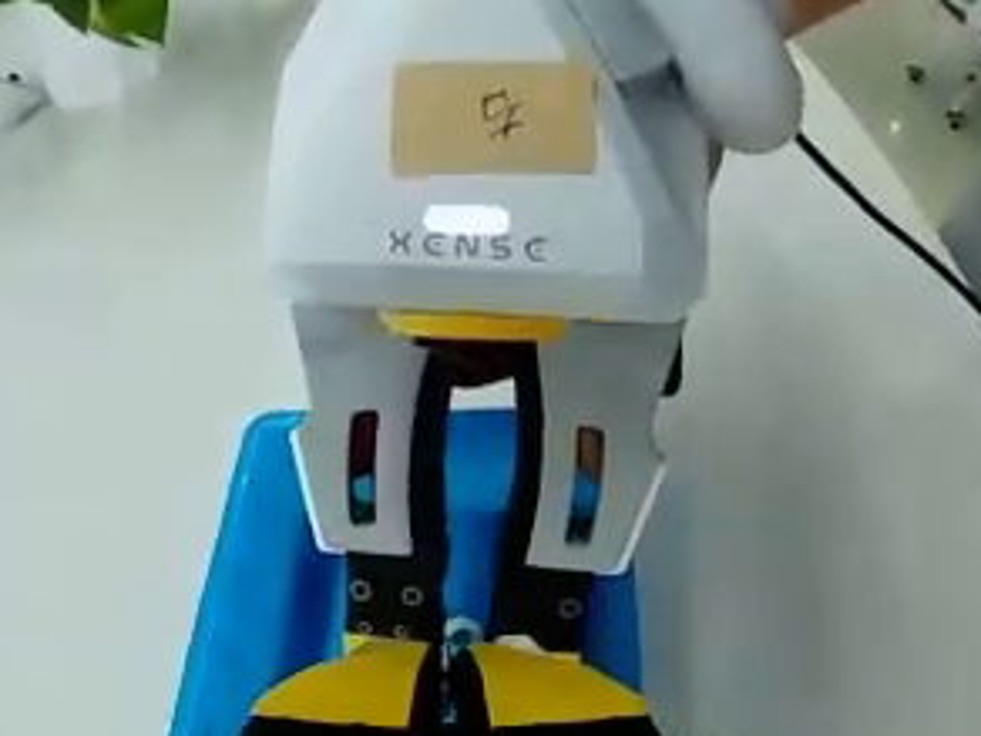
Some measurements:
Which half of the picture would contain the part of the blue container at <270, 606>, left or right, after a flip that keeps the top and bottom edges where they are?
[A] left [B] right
B
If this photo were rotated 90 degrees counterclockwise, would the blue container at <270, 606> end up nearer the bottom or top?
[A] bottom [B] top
A
